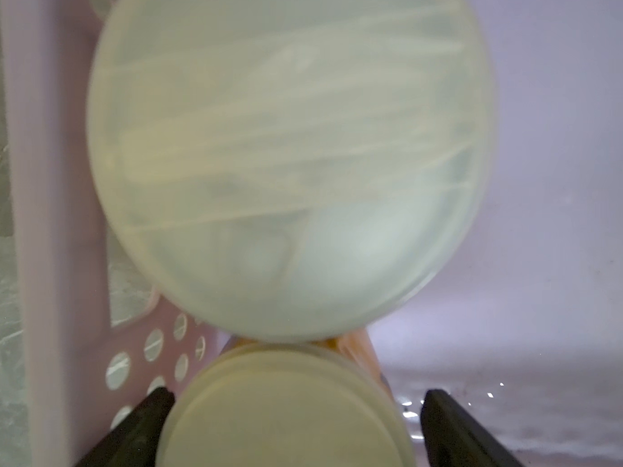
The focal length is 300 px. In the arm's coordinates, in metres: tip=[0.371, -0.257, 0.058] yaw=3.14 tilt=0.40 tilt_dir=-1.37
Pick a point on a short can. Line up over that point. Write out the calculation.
Short can: pixel (286, 441)
Going straight down, the gripper lands at: (293, 405)
Gap right in the picture ≈ 0.001 m
Gap up in the picture ≈ 0.009 m, ignoring height (the point only appears below the landing spot because of the viewpoint)
Picture right, in the arm's axes = (cos(yaw), sin(yaw)) = (cos(3.14), sin(3.14)) = (-1.000, 0.002)
Picture up, in the arm's axes = (-sin(yaw), cos(yaw)) = (-0.002, -1.000)
Move = gap right × picture right + gap up × picture up = 0.001 × (-1.000, 0.002) + 0.009 × (-0.002, -1.000) = (-0.001, -0.009) m
Target = tip + move = (0.371, -0.257) + (-0.001, -0.009) = (0.370, -0.266) m
Distance to move = √((-0.001)² + (-0.009)²) = 0.009 m
Lined up before moving (within 0.02 m)? 0.009 < 0.02, so yes
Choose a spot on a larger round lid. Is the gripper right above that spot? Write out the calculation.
Larger round lid: pixel (288, 155)
Going straight down, the gripper lands at: (293, 405)
Gap right in the picture ≈ 0.003 m
Gap up in the picture ≈ 0.066 m
Picture right, in the arm's axes = (cos(yaw), sin(yaw)) = (cos(3.14), sin(3.14)) = (-1.000, 0.002)
Picture up, in the arm's axes = (-sin(yaw), cos(yaw)) = (-0.002, -1.000)
Move = gap right × picture right + gap up × picture up = 0.003 × (-1.000, 0.002) + 0.066 × (-0.002, -1.000) = (-0.003, -0.066) m
Target = tip + move = (0.371, -0.257) + (-0.003, -0.066) = (0.368, -0.323) m
Distance to move = √((-0.003)² + (-0.066)²) = 0.066 m
Lined up (within 0.02 m)? 0.066 ≥ 0.02, so no
